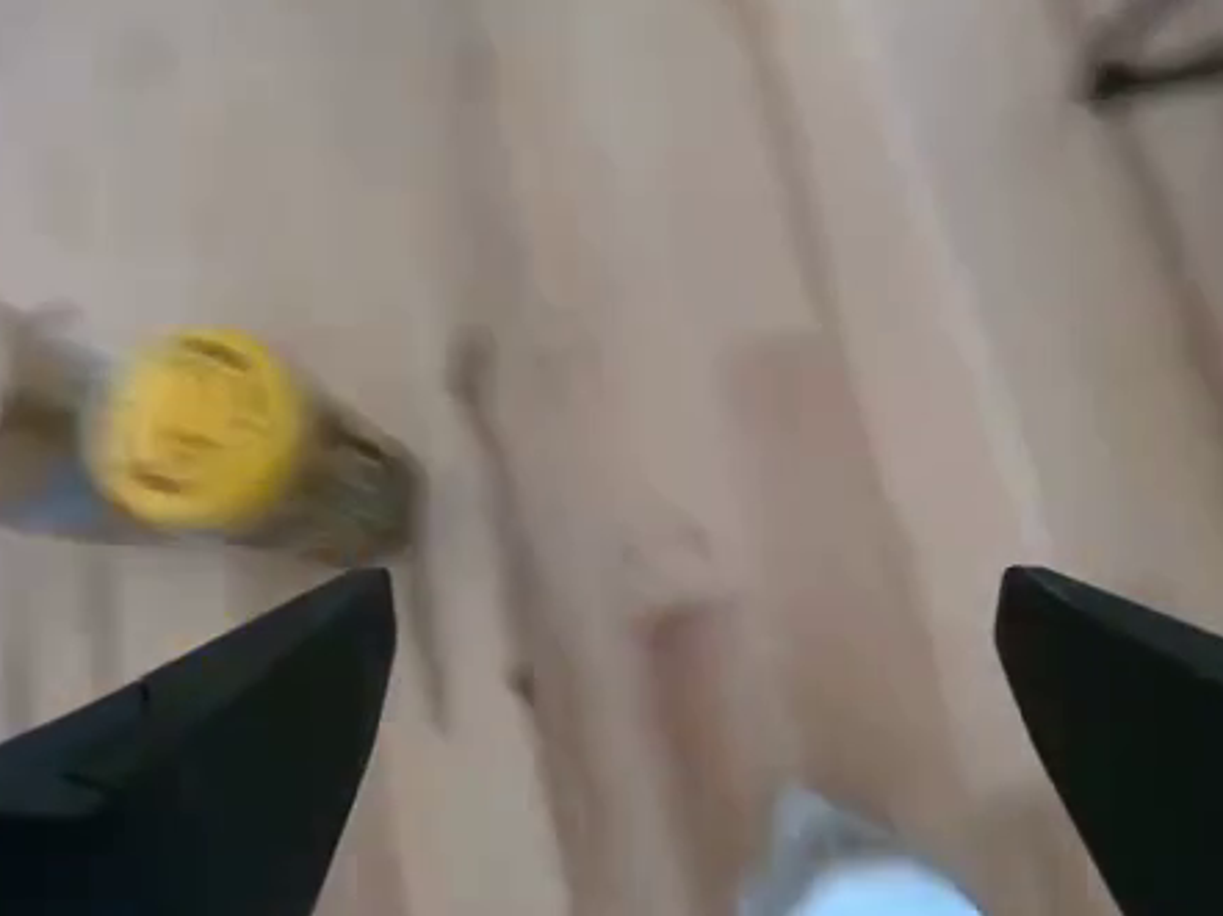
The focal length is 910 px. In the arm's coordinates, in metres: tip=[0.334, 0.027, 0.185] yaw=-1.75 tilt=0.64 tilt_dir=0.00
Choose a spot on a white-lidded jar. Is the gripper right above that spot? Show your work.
White-lidded jar: pixel (848, 898)
Where the gripper would land: (732, 679)
Offset right in the image: about 0.024 m
Offset up in the image: about -0.048 m
Image right, in the arm's axes = (cos(yaw), sin(yaw)) = (cos(-1.75), sin(-1.75)) = (-0.178, -0.984)
Image up, in the arm's axes = (-sin(yaw), cos(yaw)) = (0.984, -0.178)
Move = offset right * image right + offset up * image up = 0.024 * (-0.178, -0.984) + (-0.048) * (0.984, -0.178) = (-0.052, -0.015) m
Target = tip + move = (0.334, 0.027) + (-0.052, -0.015) = (0.282, 0.012) m
Length of the move = sqrt((-0.052)^2 + (-0.015)^2) = 0.054 m
Lined up (within 0.02 m)? 0.054 >= 0.02, so no
